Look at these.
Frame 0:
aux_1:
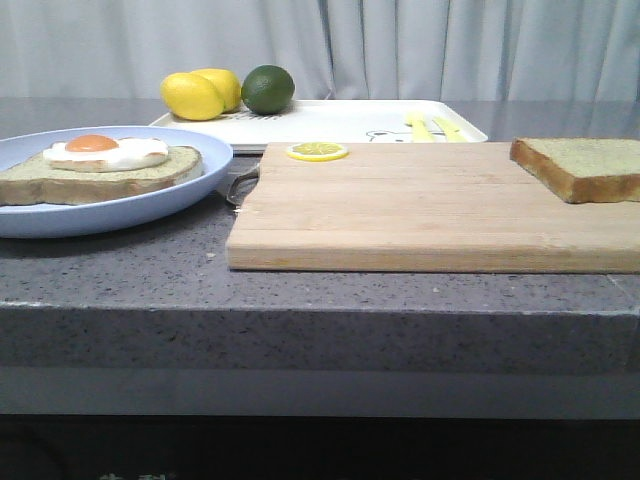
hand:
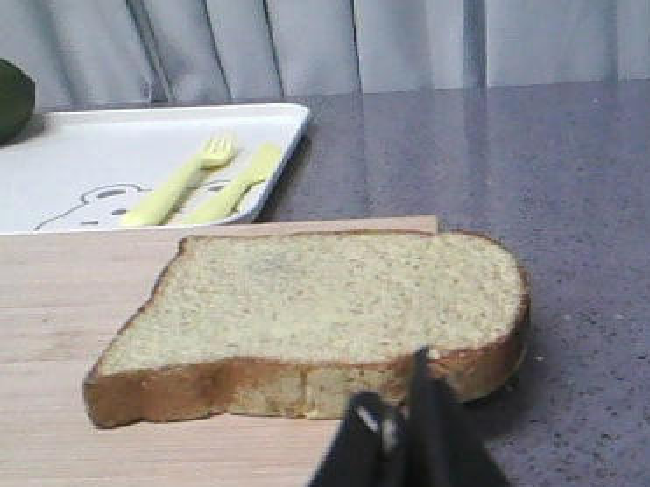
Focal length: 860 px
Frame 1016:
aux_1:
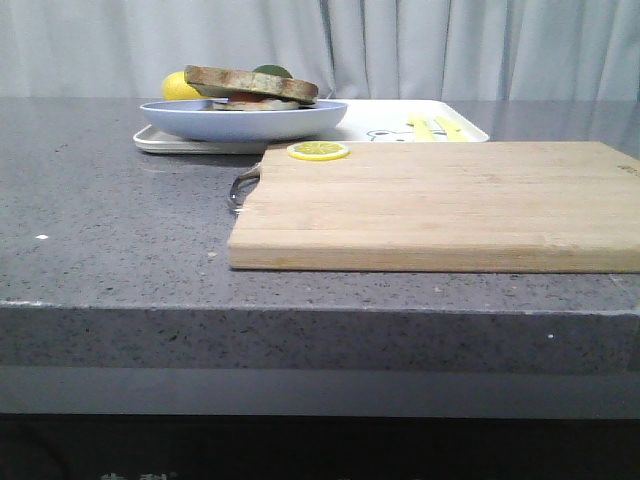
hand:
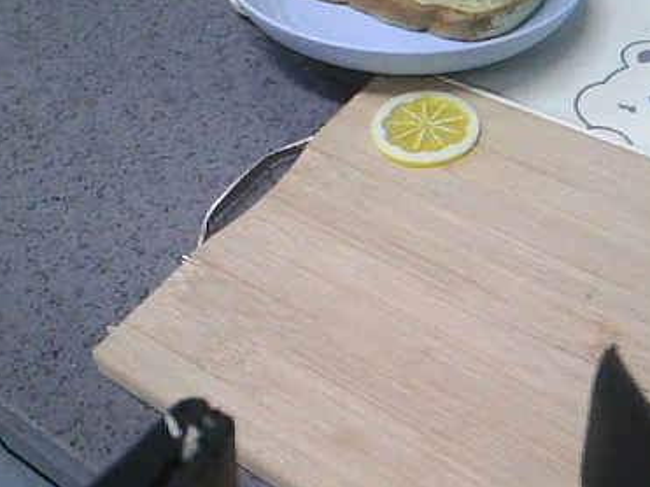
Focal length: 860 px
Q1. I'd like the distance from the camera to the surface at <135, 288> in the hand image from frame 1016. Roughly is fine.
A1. 0.43 m

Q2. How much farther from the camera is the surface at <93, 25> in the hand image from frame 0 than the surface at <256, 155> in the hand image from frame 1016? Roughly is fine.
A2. 0.30 m

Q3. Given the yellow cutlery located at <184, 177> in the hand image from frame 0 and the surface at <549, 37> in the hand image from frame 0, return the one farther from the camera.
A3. the surface at <549, 37> in the hand image from frame 0

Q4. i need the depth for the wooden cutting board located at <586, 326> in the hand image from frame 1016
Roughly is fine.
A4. 0.37 m

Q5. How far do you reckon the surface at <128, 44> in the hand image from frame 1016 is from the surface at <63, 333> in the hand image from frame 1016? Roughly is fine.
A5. 0.23 m

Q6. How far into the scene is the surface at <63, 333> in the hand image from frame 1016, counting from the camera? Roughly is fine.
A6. 0.42 m

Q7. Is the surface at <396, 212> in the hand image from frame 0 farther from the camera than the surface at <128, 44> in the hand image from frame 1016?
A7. nope

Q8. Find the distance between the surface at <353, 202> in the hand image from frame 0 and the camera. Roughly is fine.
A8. 0.51 m

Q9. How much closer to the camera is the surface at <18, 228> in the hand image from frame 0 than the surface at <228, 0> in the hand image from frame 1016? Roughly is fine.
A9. 0.09 m

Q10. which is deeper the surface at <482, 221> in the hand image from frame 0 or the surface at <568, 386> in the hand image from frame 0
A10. the surface at <482, 221> in the hand image from frame 0

